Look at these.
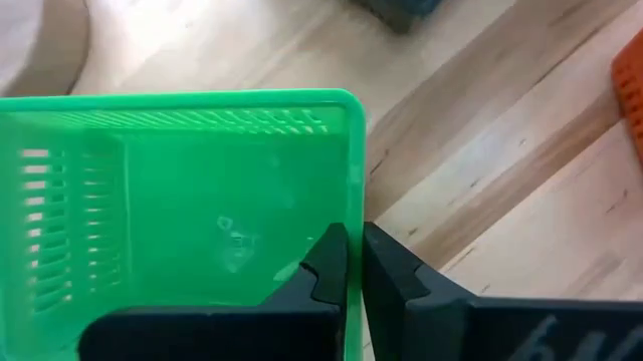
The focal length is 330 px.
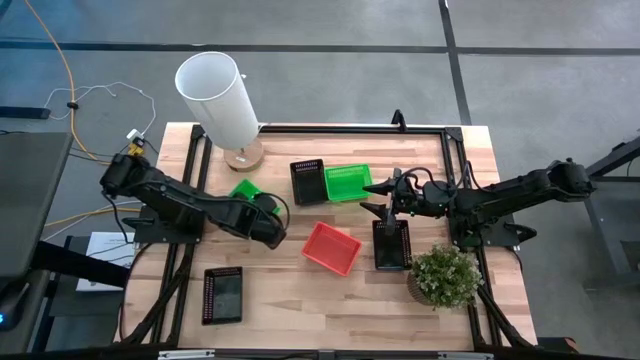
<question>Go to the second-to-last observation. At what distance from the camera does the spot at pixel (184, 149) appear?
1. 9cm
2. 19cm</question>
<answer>2.</answer>
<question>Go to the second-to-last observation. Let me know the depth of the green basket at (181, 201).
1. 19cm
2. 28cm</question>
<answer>1.</answer>
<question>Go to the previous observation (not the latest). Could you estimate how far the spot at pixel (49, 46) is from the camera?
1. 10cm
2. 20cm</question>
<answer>2.</answer>
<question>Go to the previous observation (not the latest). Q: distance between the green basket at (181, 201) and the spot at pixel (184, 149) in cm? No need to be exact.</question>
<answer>3cm</answer>
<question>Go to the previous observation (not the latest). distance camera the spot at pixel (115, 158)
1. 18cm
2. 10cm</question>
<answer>1.</answer>
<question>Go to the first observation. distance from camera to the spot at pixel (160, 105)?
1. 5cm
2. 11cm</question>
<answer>2.</answer>
